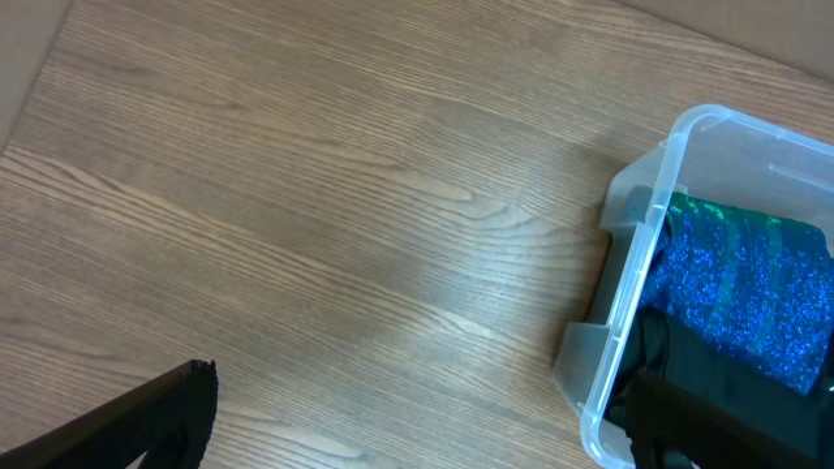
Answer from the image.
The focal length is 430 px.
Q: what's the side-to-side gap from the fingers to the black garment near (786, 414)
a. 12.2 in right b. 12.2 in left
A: a.
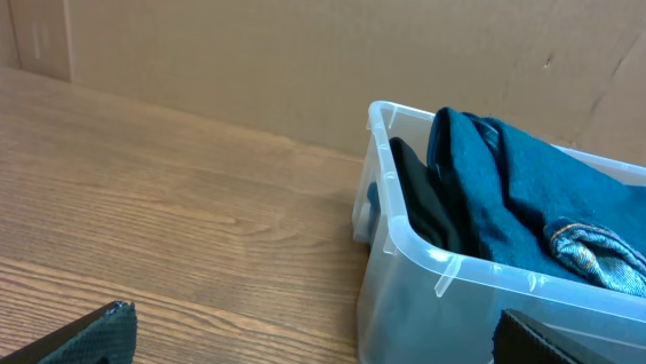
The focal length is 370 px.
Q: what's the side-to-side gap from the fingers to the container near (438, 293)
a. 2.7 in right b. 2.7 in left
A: a.
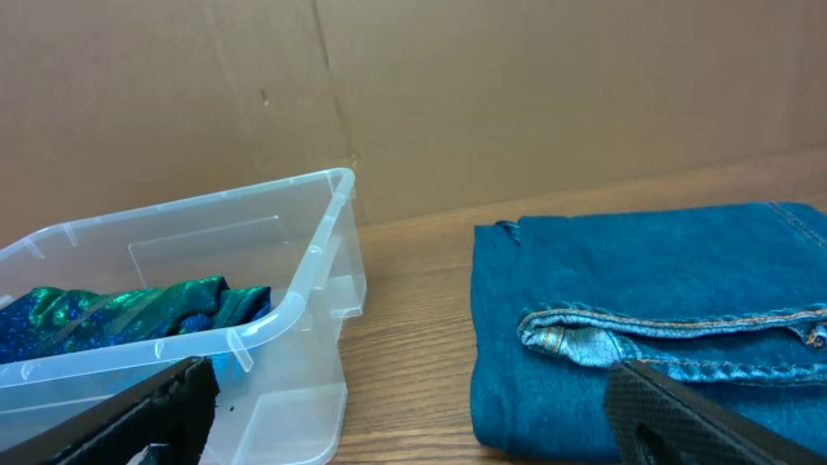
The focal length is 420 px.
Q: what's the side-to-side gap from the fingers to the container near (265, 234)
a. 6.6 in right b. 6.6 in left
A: b.
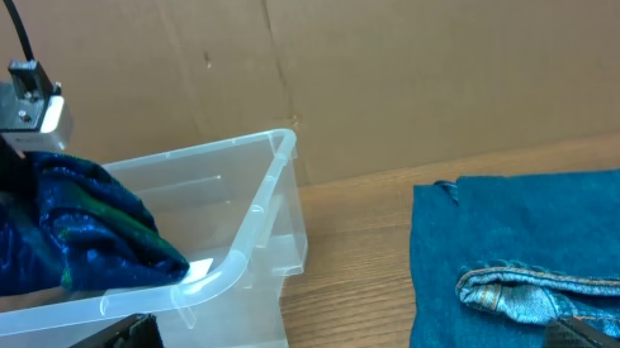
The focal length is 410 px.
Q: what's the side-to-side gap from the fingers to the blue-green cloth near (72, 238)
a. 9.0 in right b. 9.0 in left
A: b.
